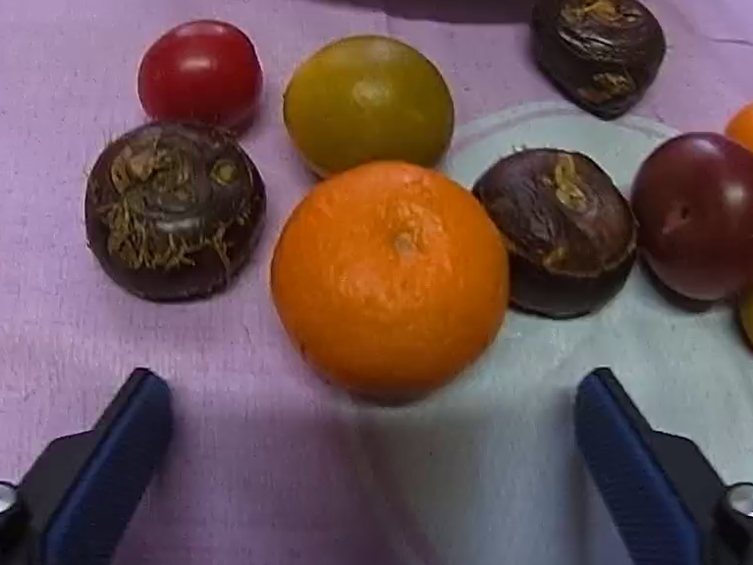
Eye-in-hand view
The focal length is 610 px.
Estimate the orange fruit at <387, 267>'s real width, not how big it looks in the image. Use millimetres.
42
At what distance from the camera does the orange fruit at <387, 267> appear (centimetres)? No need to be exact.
10
